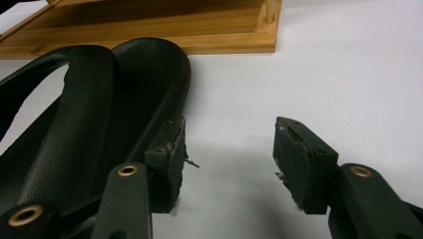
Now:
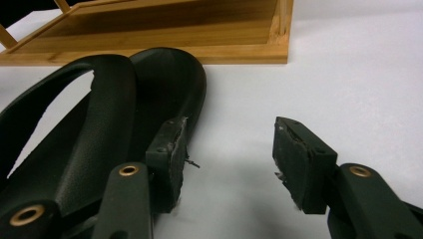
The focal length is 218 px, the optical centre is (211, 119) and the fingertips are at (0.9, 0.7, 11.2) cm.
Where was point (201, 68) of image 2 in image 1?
[185, 58]
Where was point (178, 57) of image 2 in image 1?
[162, 47]
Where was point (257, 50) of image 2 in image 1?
[244, 39]
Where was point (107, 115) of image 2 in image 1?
[79, 108]
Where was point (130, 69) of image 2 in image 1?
[109, 60]
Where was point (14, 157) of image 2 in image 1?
out of view
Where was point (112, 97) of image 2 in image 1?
[86, 89]
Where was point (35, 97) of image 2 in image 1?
[7, 90]
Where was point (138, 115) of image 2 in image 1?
[119, 107]
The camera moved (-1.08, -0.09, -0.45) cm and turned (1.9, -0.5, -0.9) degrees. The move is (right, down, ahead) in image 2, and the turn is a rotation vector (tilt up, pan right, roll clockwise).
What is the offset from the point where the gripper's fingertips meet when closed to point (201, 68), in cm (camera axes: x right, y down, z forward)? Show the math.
Same point in image 1: (185, 58)
Lens distortion: small
With the camera's turn undone = (185, 58) rotated by (-1.9, 0.5, 0.9) degrees = (188, 65)
Disparity in x = 188 - 201 = -13 px
Pixels from centre = 188 - 211 = -23 px
Depth = (focal length * move right - pixels from centre * move ahead) / disparity = (218 * (-1.08) - (-23) * (-0.45)) / (-13) = (-235.44 - 10.35) / (-13) = -245.79 / (-13) = 18.9 cm
Right of the camera = (x - centre x) * depth / focal length = (201 - 211) * 18.9 / 218 = -0.9 cm
Down from the camera = (y - centre y) * depth / focal length = (68 - 119) * 18.9 / 218 = -4.4 cm
Offset = (right, down, depth) - fingertips = (-0.9, -4.4, 18.9) - (0.9, 0.7, 11.2) = (-1.8, -5.1, 7.7) cm
Would closing now pinch that exact spot? no
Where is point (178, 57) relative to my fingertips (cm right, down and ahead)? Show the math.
Same point in image 1: (162, 47)
Lens distortion: small
With the camera's turn undone = (162, 47) rotated by (-1.9, 0.5, 0.9) degrees = (166, 54)
Disparity in x = 166 - 178 = -12 px
Pixels from centre = 166 - 211 = -45 px
Depth = (focal length * move right - pixels from centre * move ahead) / disparity = (218 * (-1.08) - (-45) * (-0.45)) / (-12) = (-235.44 - 20.25) / (-12) = -255.69 / (-12) = 21.3 cm
Right of the camera = (x - centre x) * depth / focal length = (178 - 211) * 21.3 / 218 = -3.2 cm
Down from the camera = (y - centre y) * depth / focal length = (57 - 119) * 21.3 / 218 = -6.1 cm
Offset = (right, down, depth) - fingertips = (-3.2, -6.1, 21.3) - (0.9, 0.7, 11.2) = (-4.1, -6.8, 10.1) cm
Would closing now pinch that exact spot? no
